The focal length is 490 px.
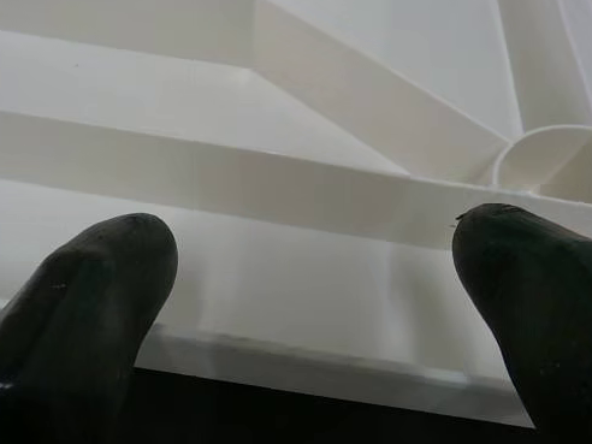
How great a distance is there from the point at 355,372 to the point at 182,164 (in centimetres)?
6.9

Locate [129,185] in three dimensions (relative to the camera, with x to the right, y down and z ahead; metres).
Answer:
(-0.048, -0.010, 0.138)

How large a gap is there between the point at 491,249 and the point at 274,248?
6.8 centimetres

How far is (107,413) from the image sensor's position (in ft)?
0.238

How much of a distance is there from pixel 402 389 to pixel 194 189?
7.5 centimetres

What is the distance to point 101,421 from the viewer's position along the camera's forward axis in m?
0.070

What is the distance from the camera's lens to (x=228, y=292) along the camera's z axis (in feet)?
0.433

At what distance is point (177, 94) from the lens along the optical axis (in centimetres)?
16.7

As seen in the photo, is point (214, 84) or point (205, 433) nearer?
point (205, 433)

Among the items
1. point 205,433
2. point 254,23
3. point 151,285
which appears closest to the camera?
point 151,285

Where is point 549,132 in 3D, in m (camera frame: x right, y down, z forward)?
(0.071, -0.025, 0.137)

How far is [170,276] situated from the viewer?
0.328 feet

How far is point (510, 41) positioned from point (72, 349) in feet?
0.630

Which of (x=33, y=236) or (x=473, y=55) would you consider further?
(x=473, y=55)

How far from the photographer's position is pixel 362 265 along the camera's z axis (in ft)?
0.467

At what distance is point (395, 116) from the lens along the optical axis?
15.5 centimetres

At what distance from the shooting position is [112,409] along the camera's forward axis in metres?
0.074

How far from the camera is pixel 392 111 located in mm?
155

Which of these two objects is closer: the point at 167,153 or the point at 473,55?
the point at 167,153

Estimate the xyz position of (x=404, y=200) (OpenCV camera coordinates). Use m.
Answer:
(0.029, -0.006, 0.132)

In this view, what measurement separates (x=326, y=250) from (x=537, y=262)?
7.4cm

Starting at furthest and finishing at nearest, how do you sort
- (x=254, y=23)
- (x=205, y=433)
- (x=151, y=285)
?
(x=254, y=23)
(x=205, y=433)
(x=151, y=285)
